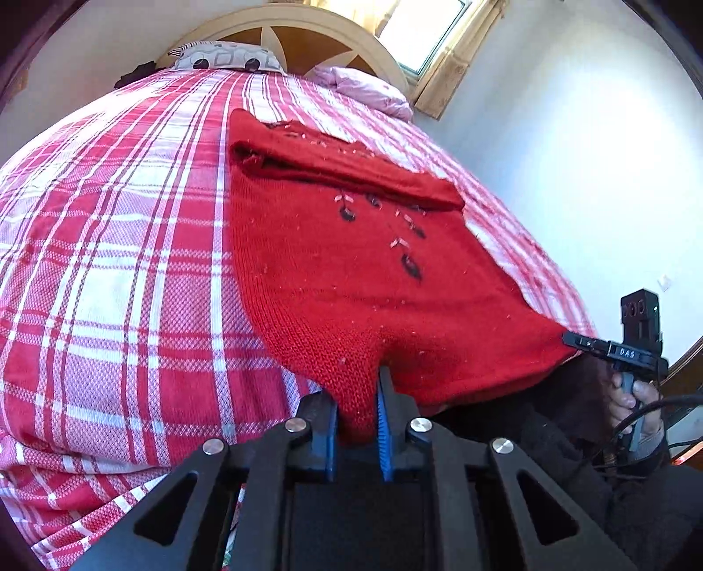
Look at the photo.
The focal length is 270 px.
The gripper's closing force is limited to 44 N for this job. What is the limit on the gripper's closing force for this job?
The gripper's closing force is limited to 44 N.
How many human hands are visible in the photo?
One
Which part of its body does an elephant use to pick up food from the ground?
An elephant uses its trunk to pick up food from the ground.
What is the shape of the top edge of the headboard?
A curved arch
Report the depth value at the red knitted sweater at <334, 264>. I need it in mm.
Approx. 221 millimeters.
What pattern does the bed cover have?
A plaid pattern
